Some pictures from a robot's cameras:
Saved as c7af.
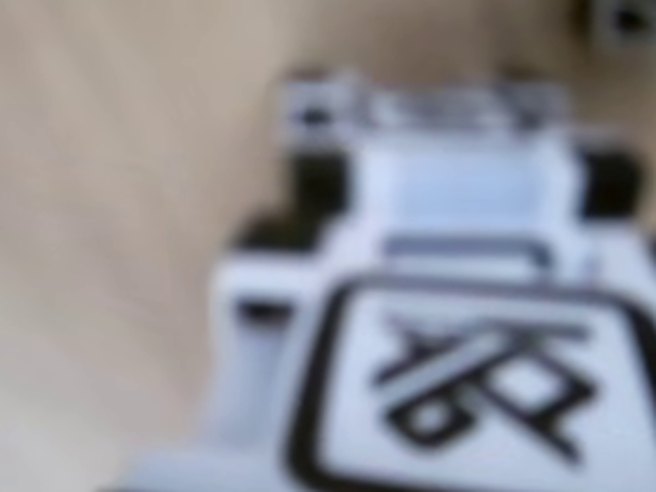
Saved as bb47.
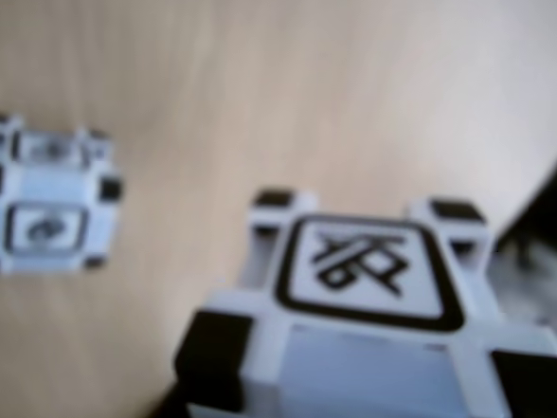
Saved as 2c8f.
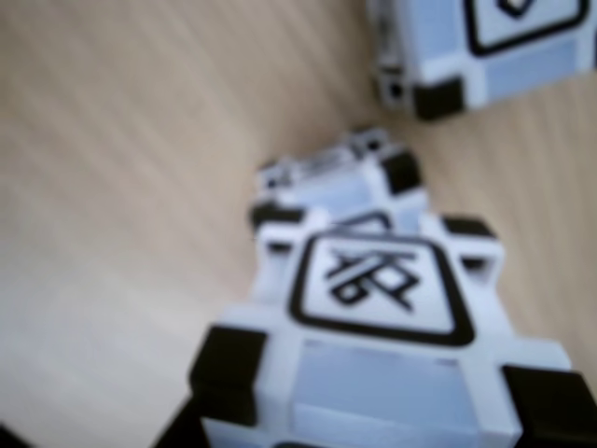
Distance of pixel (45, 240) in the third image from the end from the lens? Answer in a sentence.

Pixel (45, 240) in the third image from the end is at a depth of 16.1 cm.

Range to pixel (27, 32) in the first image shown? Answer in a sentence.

Pixel (27, 32) in the first image shown has a depth from the camera of 14.1 cm.

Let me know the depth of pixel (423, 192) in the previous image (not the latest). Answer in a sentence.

Looking through the camera, pixel (423, 192) in the previous image (not the latest) is about 17.5 cm away.

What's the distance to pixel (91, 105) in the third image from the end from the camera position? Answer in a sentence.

The camera sees pixel (91, 105) in the third image from the end at a depth of 14.8 cm.

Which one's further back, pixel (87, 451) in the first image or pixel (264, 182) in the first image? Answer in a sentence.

Between pixel (87, 451) in the first image and pixel (264, 182) in the first image, the one lying at greater depth is pixel (87, 451) in the first image.

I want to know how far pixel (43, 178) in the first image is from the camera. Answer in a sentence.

From the lens, pixel (43, 178) in the first image is about 15.4 cm away.

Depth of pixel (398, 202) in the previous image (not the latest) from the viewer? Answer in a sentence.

The camera is separated from pixel (398, 202) in the previous image (not the latest) by 18.3 cm.

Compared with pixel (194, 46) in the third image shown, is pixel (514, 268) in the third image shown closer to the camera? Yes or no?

no

